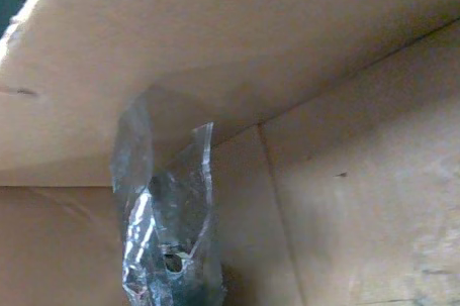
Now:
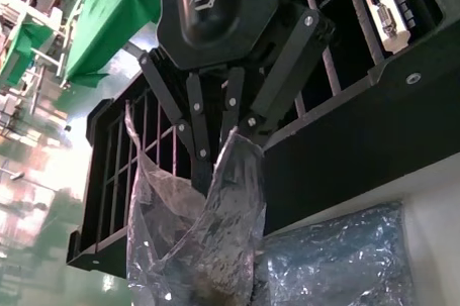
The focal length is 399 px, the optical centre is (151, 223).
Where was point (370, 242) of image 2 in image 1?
out of view
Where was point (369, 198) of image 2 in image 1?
out of view
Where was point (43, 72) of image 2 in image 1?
out of view
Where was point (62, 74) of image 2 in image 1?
out of view
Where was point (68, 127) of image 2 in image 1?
out of view
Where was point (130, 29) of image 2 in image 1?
out of view
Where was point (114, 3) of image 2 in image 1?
out of view
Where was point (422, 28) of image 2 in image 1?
out of view
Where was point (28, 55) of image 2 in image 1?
out of view
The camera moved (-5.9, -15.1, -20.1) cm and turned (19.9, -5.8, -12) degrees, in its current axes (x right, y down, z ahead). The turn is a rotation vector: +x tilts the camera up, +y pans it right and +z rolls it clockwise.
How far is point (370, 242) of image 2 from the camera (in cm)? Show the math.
In image 1: out of view, so can't triangulate
Depth by eye ≈ 42.0 cm
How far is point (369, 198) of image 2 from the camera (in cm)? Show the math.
In image 1: out of view, so can't triangulate
Depth by eye ≈ 43.8 cm
